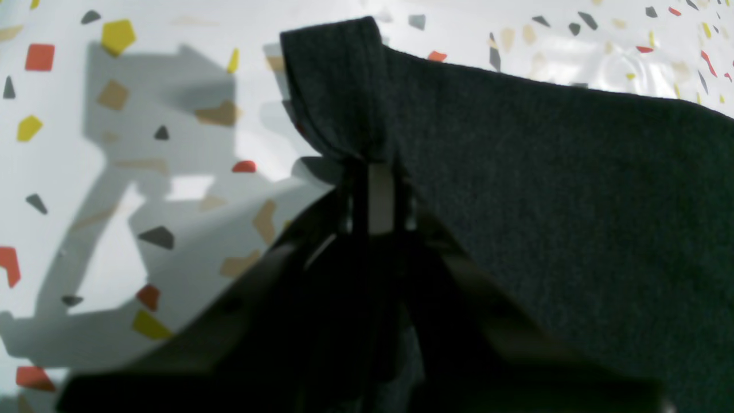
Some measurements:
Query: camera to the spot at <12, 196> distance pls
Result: 9.3 cm
